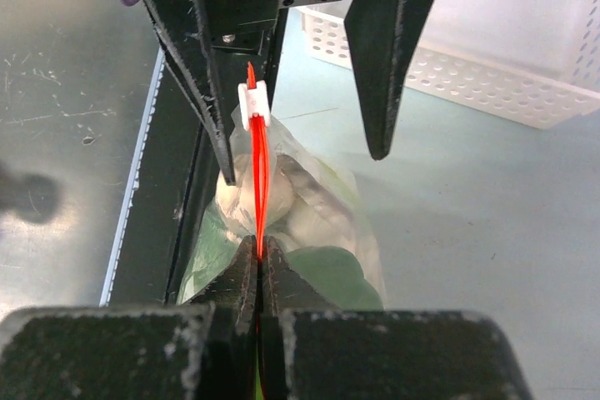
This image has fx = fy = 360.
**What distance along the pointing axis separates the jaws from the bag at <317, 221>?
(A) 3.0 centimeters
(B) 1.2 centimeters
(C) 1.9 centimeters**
(A)

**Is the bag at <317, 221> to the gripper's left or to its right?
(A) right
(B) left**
(A)

